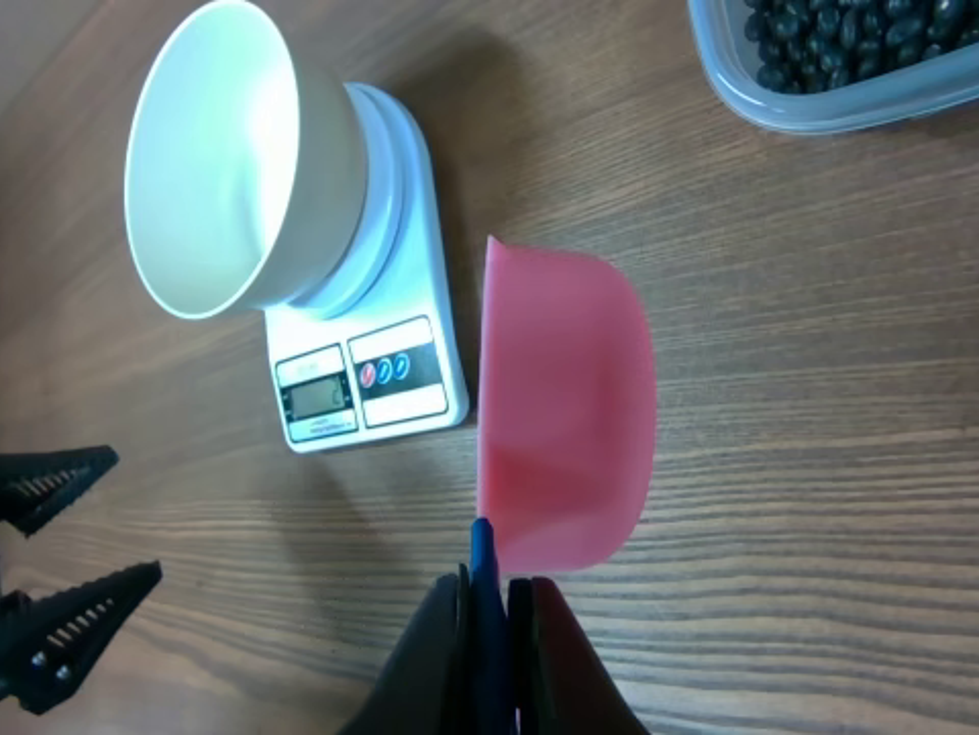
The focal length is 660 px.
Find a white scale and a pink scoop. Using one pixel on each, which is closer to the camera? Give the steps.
White scale: at (368, 376), depth ≈ 39.3 cm
Pink scoop: at (568, 364), depth ≈ 11.7 cm
Comparison: 11.7 < 39.3
Closer: pink scoop
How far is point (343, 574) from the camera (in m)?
0.434
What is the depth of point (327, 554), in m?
0.444
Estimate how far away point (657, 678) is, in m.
0.307
